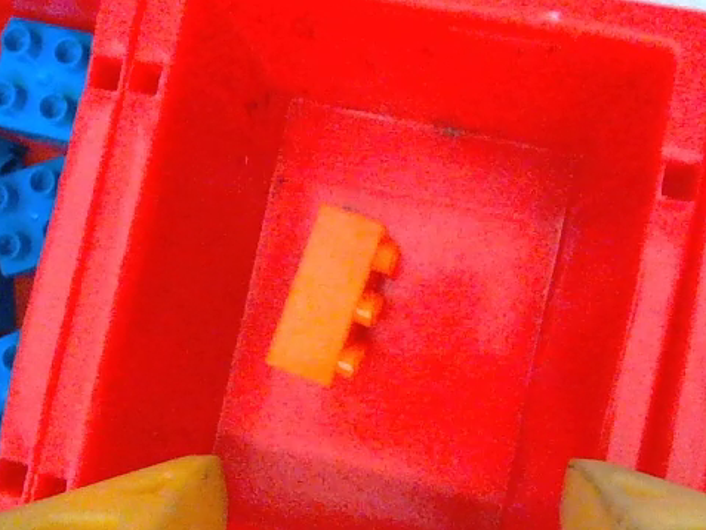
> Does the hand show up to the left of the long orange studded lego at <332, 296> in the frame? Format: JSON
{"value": false}
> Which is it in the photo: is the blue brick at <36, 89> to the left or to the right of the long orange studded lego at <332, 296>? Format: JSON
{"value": "left"}
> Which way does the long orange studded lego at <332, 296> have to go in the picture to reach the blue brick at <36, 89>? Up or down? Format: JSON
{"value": "up"}
